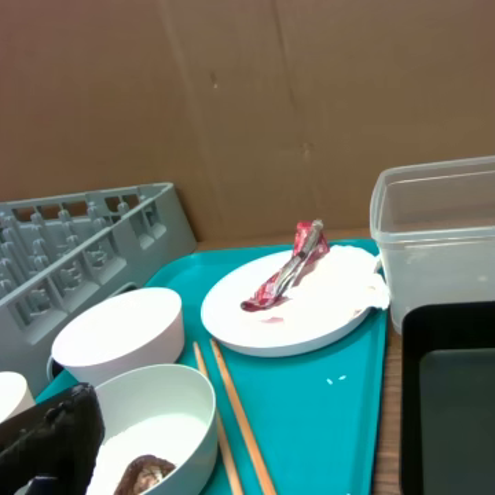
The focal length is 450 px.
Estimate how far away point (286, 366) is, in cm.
39.4
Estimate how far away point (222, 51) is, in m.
0.572
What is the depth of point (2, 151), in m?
0.728
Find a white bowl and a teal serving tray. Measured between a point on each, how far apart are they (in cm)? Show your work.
White bowl: pixel (121, 337), depth ≈ 44.8 cm
Teal serving tray: pixel (308, 392), depth ≈ 36.0 cm
Offset in the image plane ≈ 19.1 cm
Depth offset = 44.8 - 36.0 = 8.8 cm
Distance = √(offset in the image plane² + depth offset²) = √(19.1² + 8.8²) = 21.0 cm
